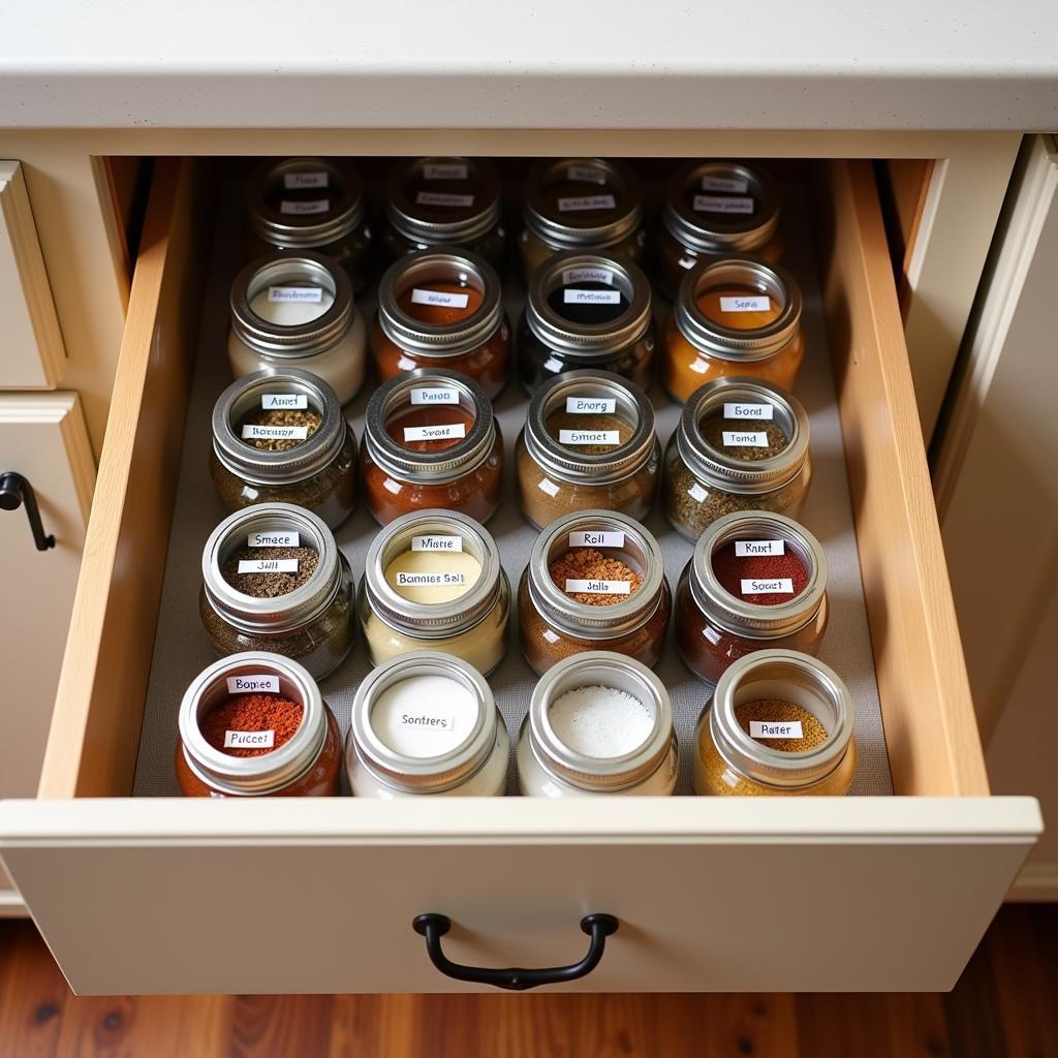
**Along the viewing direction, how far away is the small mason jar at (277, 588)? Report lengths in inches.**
37.4

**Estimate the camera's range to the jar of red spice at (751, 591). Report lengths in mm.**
954

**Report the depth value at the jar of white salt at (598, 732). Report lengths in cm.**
91.2

